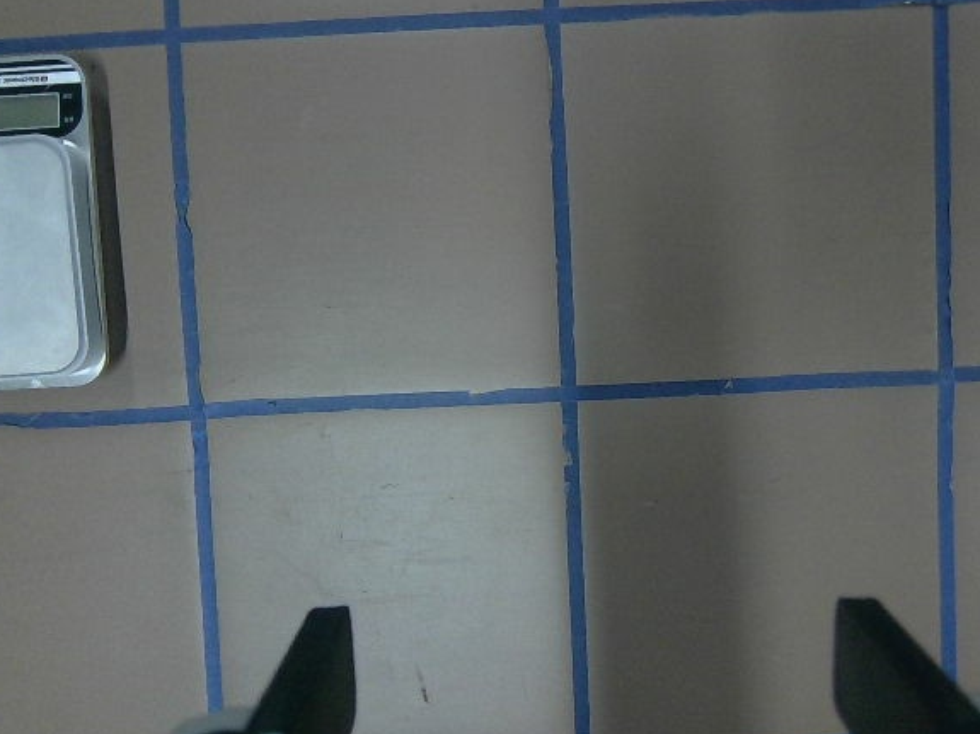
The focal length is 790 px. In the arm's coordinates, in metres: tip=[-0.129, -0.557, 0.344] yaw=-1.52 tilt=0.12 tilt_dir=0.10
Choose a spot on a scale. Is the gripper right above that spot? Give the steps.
Scale: pixel (41, 329)
Going straight down, the gripper lands at: (553, 427)
Error right in the image ≈ -0.307 m
Error up in the image ≈ 0.069 m
Image right, in the arm's axes = (cos(yaw), sin(yaw)) = (cos(-1.52), sin(-1.52)) = (0.051, -0.999)
Image up, in the arm's axes = (-sin(yaw), cos(yaw)) = (0.999, 0.051)
Move = error right × image right + error up × image up = -0.307 × (0.051, -0.999) + 0.069 × (0.999, 0.051) = (0.053, 0.310) m
New position = tip + move = (-0.129, -0.557) + (0.053, 0.310) = (-0.076, -0.247) m
Distance to move = √(0.053² + 0.310²) = 0.314 m
Lined up (within 0.02 m)? 0.314 ≥ 0.02, so no
